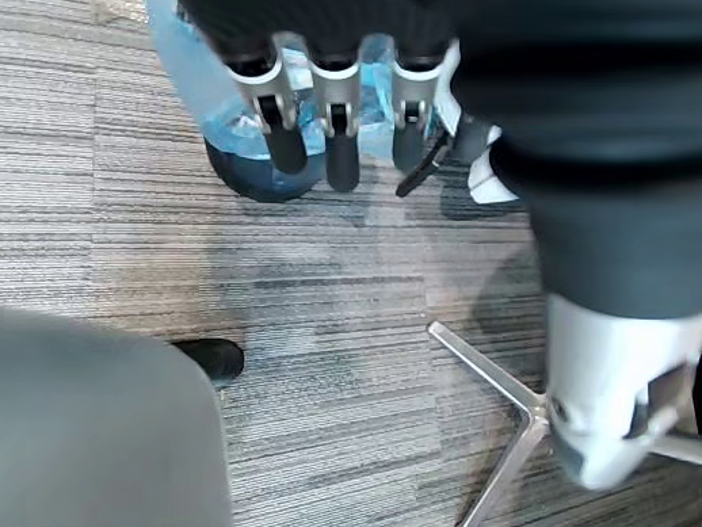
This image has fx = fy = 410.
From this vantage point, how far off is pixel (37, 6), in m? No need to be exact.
~0.56 metres.
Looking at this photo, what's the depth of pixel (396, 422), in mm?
~623 millimetres.
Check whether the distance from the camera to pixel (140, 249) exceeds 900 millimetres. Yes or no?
No.
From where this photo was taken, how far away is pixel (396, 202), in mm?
~681 millimetres.
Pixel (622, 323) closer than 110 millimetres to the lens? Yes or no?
Yes.
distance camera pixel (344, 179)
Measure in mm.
~173 millimetres.
